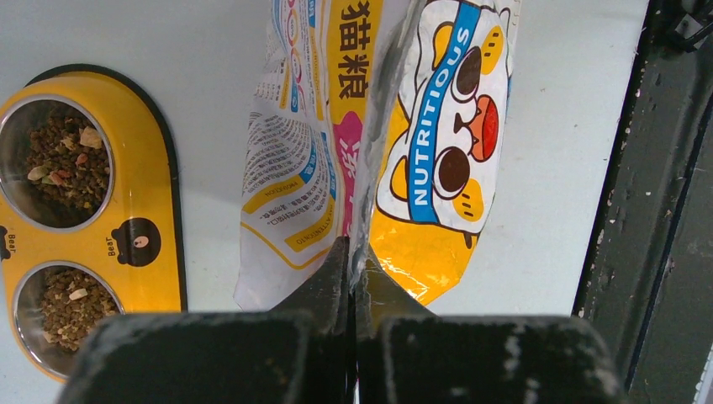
- left or right the yellow double bowl at (50, 241): left
- the yellow double bowl at (50, 241) depth: 0.38 m
